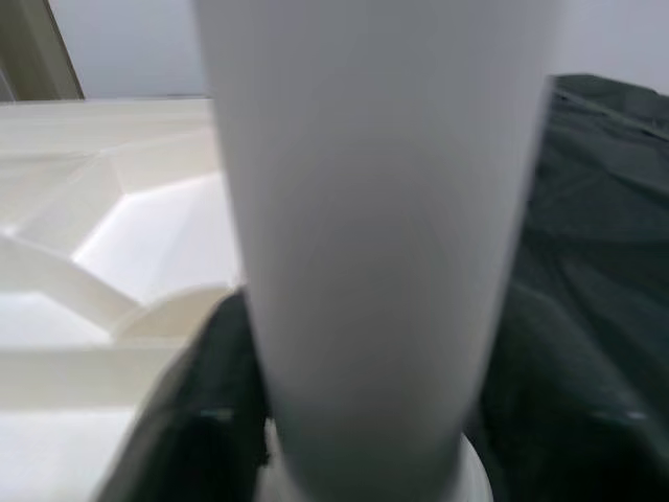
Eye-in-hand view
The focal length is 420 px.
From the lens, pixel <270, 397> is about 64mm away.
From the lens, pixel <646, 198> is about 224mm away.
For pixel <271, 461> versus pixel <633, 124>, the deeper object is pixel <633, 124>.
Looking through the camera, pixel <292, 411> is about 62mm away.
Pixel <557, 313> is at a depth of 64mm.
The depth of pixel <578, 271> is 176mm.
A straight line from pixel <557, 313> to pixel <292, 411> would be 43mm long.
